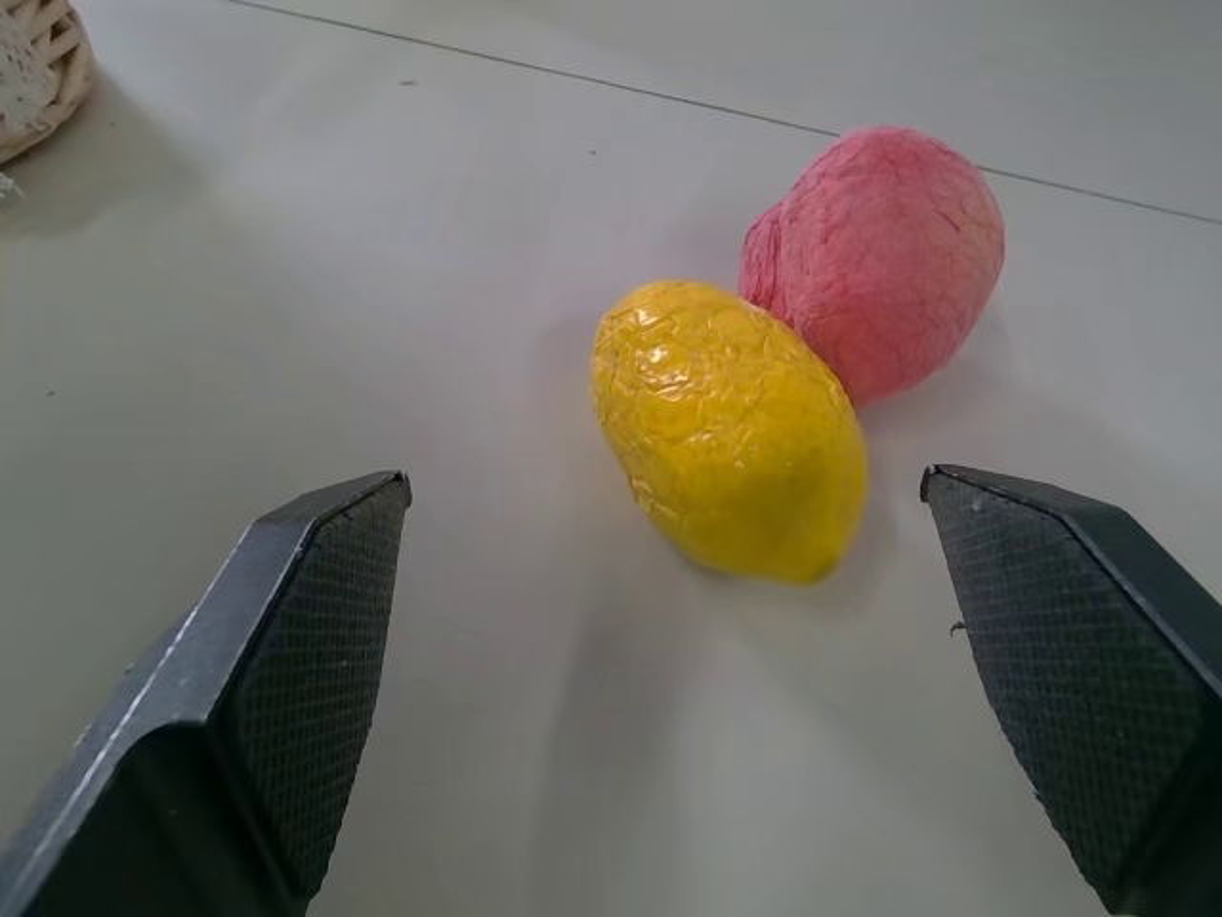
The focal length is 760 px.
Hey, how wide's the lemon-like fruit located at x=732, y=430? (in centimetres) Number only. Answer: 4.4
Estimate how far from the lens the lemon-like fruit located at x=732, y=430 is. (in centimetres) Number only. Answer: 13.2
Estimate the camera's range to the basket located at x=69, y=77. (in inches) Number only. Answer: 9.6
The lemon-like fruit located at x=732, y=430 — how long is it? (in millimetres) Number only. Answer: 66
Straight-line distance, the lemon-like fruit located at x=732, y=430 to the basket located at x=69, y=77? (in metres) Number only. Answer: 0.257
